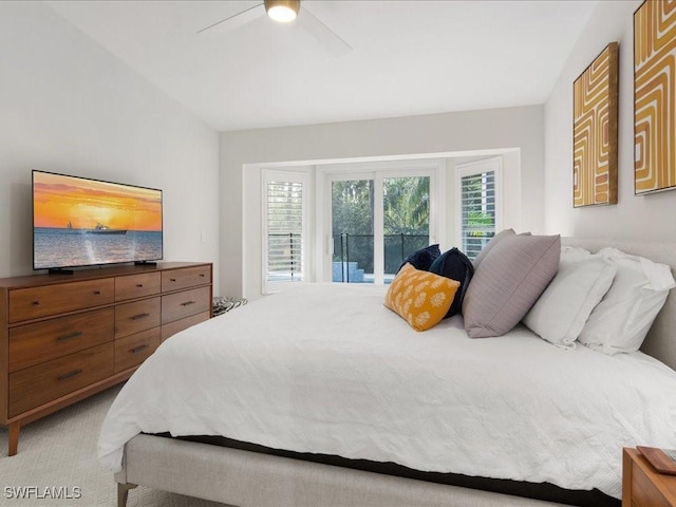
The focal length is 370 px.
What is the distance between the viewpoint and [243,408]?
1.29 m

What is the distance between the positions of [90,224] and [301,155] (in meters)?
2.41

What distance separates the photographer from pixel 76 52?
9.23 feet

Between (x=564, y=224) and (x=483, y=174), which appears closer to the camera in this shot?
(x=564, y=224)

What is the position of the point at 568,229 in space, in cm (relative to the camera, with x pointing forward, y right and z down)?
(282, 177, -18)

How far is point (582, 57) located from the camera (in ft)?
8.16

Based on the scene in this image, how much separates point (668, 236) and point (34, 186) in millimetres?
3348

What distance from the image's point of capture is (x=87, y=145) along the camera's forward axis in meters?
2.91

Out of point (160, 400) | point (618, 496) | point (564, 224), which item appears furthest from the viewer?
point (564, 224)

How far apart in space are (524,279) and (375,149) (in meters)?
3.01

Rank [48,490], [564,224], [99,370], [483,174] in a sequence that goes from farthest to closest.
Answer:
[483,174] → [564,224] → [99,370] → [48,490]

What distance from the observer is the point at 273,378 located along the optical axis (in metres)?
1.28

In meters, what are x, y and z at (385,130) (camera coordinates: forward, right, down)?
(4.14, 0.53, -1.39)

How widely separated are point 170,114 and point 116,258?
1.72m

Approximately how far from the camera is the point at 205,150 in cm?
443

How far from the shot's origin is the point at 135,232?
10.3 ft

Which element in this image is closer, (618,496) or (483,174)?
(618,496)

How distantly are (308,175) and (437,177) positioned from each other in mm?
1786

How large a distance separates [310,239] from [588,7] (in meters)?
3.85

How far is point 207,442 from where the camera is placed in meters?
1.37

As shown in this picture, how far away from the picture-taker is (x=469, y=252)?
15.7 ft

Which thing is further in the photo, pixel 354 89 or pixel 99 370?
pixel 354 89

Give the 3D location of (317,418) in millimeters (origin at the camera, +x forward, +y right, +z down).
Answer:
(1229, -69, 553)
